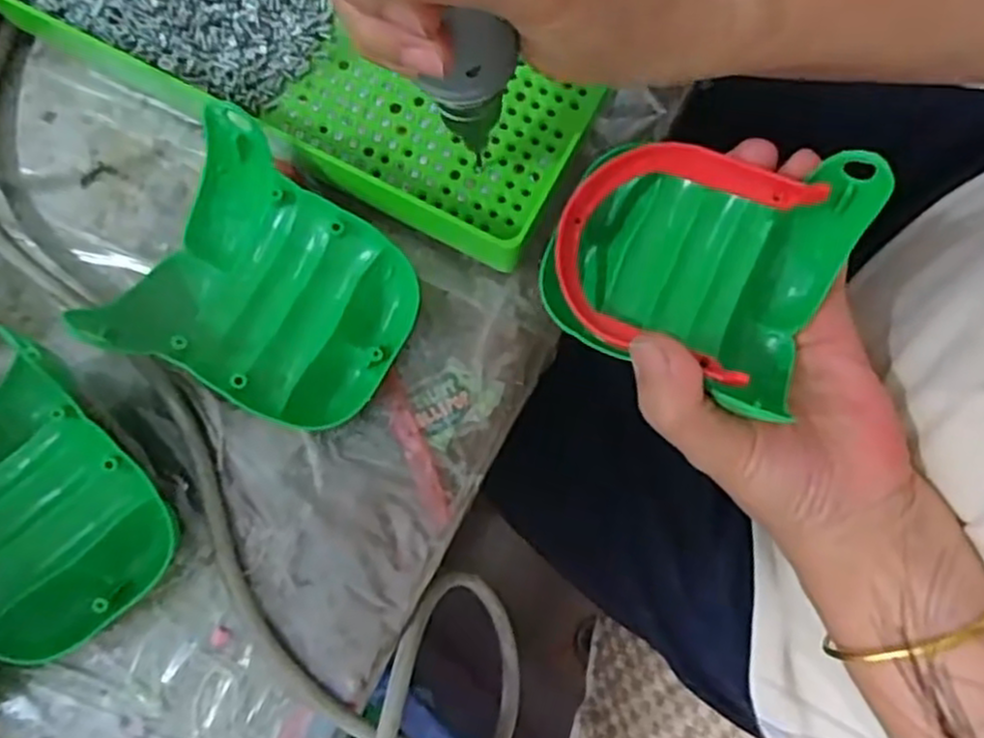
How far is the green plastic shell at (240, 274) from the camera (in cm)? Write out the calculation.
Edges: (66, 318), (420, 296)
Real size ≈ 13.0 cm
Size in pixels = √((420 - 66)² + (318 - 296)²) = 355 px
Focal length ≈ 760 px
Depth = focal length · real size / size in pixels = 760 · 13.0 / 355 = 27.8 cm
